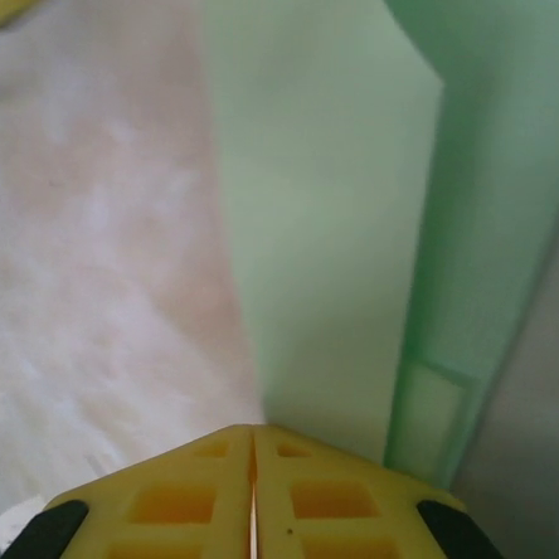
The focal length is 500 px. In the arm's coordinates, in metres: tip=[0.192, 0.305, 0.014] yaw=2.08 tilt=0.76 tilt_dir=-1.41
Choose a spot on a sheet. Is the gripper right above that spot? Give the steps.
Sheet: pixel (329, 232)
Spot straight below the gripper: (269, 441)
Gap right in the picture ≈ 0.015 m
Gap up in the picture ≈ 0.043 m
Picture right, in the arm's axes = (cos(yaw), sin(yaw)) = (cos(2.08), sin(2.08)) = (-0.487, 0.873)
Picture up, in the arm's axes = (-sin(yaw), cos(yaw)) = (-0.873, -0.487)
Move = gap right · picture right + gap up · picture up = 0.015 · (-0.487, 0.873) + 0.043 · (-0.873, -0.487) = (-0.045, -0.008) m
Goal = tip + move = (0.192, 0.305) + (-0.045, -0.008) = (0.147, 0.297) m
Distance to move = √((-0.045)² + (-0.008)²) = 0.046 m
Lined up (within 0.02 m)? 0.046 ≥ 0.02, so no
